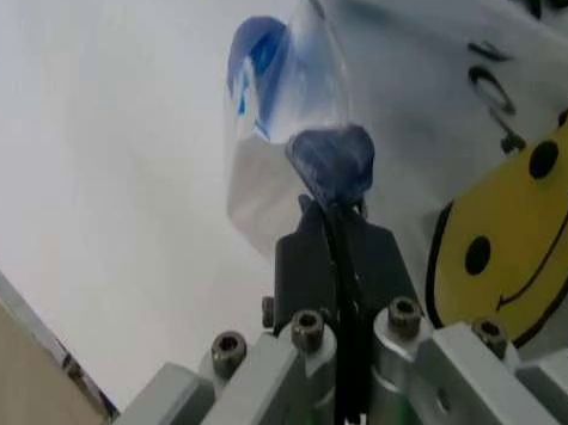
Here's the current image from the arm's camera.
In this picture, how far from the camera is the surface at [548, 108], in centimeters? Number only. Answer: 23.2
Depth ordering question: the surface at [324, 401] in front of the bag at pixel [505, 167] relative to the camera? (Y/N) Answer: Y.
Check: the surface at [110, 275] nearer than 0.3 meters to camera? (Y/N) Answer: N.
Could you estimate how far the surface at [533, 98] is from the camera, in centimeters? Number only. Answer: 23.3
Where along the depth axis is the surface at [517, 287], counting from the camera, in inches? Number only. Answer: 10.8
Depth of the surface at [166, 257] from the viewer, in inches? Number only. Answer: 19.4
